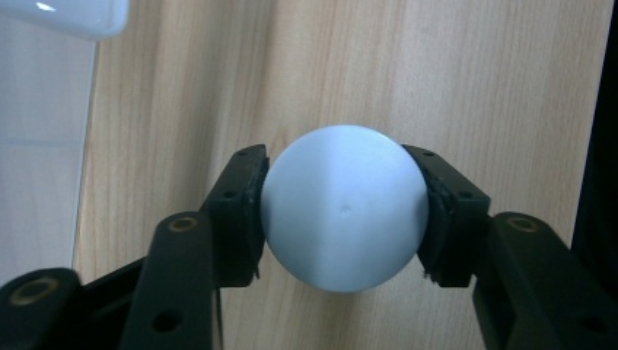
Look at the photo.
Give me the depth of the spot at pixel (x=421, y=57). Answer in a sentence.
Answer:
The distance between the camera and the spot at pixel (x=421, y=57) comes out to 125 mm.
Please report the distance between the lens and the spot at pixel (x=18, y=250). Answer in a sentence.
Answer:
The spot at pixel (x=18, y=250) has a depth from the camera of 130 mm.
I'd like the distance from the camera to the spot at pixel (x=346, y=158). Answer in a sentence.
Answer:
The depth of the spot at pixel (x=346, y=158) is 85 mm.
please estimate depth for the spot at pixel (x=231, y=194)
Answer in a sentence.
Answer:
From the look of it, the spot at pixel (x=231, y=194) is 81 mm from the camera.
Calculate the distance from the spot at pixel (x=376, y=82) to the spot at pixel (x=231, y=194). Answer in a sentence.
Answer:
Measured in 3D, the distance from the spot at pixel (x=376, y=82) to the spot at pixel (x=231, y=194) is 77 mm.
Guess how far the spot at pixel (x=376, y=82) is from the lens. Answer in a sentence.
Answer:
The distance between the lens and the spot at pixel (x=376, y=82) is 126 mm.
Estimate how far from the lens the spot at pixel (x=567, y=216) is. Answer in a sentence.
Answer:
The camera is separated from the spot at pixel (x=567, y=216) by 129 mm.
